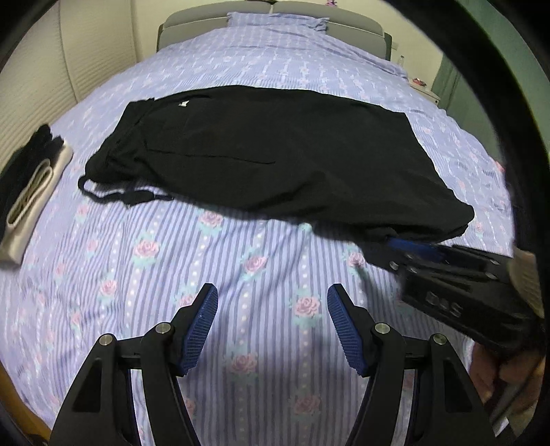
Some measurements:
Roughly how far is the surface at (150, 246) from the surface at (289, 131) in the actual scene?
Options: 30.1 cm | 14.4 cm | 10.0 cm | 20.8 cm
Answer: 20.8 cm
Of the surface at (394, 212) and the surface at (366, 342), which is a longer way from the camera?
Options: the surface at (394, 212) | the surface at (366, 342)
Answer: the surface at (394, 212)
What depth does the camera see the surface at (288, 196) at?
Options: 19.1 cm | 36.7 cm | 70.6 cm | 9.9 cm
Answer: 19.1 cm
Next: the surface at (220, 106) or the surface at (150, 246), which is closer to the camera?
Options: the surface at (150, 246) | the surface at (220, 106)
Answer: the surface at (150, 246)
